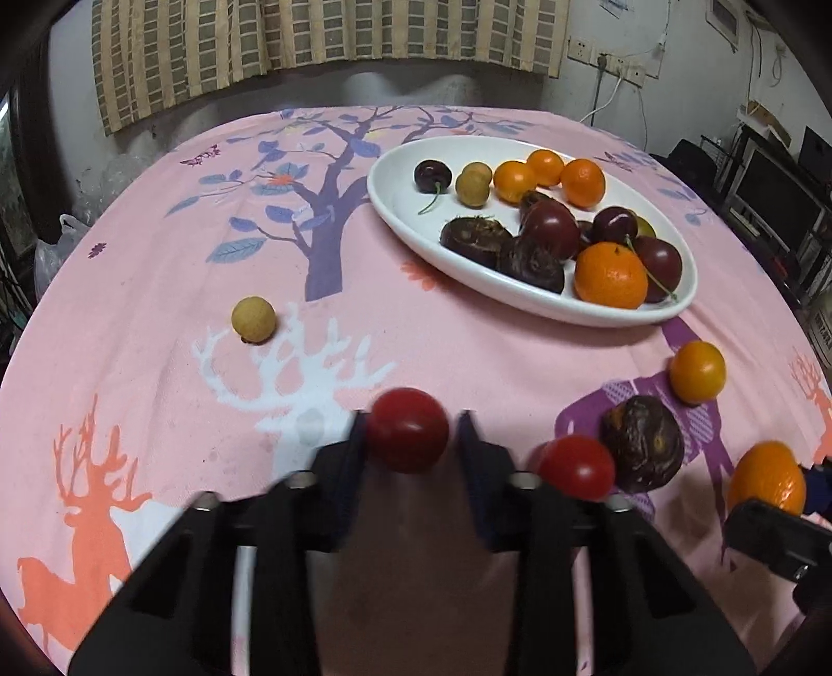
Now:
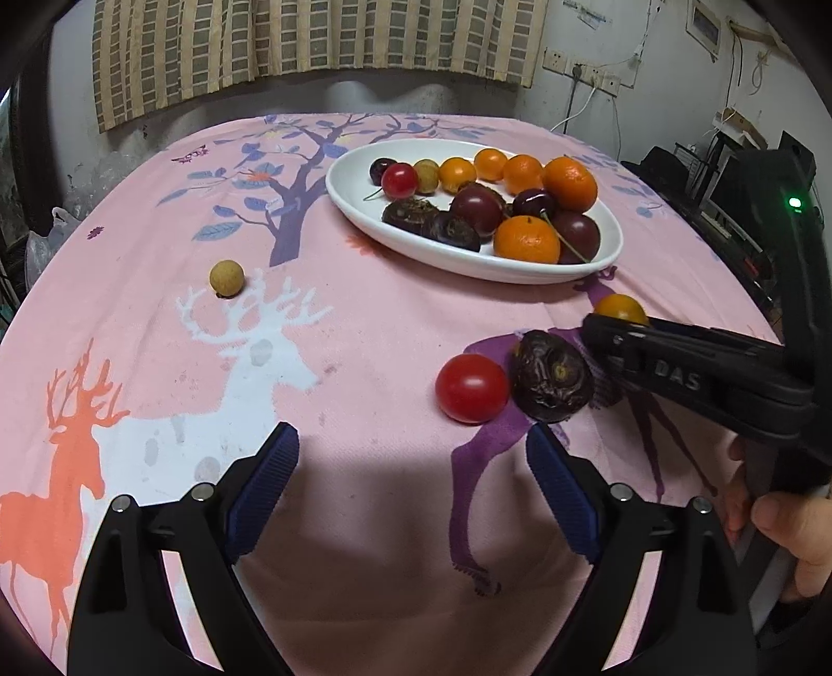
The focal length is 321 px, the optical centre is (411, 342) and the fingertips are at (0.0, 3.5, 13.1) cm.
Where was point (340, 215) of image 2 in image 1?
[389, 234]
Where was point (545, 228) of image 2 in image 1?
[634, 261]
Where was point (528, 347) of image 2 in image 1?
[631, 419]
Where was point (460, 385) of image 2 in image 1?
[570, 475]
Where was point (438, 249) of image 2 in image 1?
[523, 291]
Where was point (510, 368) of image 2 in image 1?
[603, 436]
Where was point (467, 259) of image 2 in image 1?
[559, 305]
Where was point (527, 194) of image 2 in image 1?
[607, 214]
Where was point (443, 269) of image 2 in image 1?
[526, 311]
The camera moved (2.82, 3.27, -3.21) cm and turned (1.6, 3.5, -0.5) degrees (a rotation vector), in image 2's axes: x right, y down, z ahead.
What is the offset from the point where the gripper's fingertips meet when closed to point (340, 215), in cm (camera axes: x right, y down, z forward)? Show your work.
In image 1: (389, 234)
Lens distortion: too large to triangulate
Depth by eye ≈ 22.7 cm
Right of the camera ≈ -5.4 cm
Down from the camera ≈ -9.7 cm
Offset = (right, down, depth) - fingertips = (-5.4, -9.7, 22.7) - (0.0, 3.5, 13.1) = (-5.4, -13.2, 9.6) cm
Would the fingertips close on that exact spot? no
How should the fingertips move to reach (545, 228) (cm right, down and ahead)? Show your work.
In image 1: (634, 261)
Lens distortion: too large to triangulate
Depth by eye ≈ 17.9 cm
Right of the camera ≈ 8.4 cm
Down from the camera ≈ -7.1 cm
Offset = (right, down, depth) - fingertips = (8.4, -7.1, 17.9) - (0.0, 3.5, 13.1) = (8.4, -10.6, 4.8) cm
Would the fingertips close on that exact spot? no
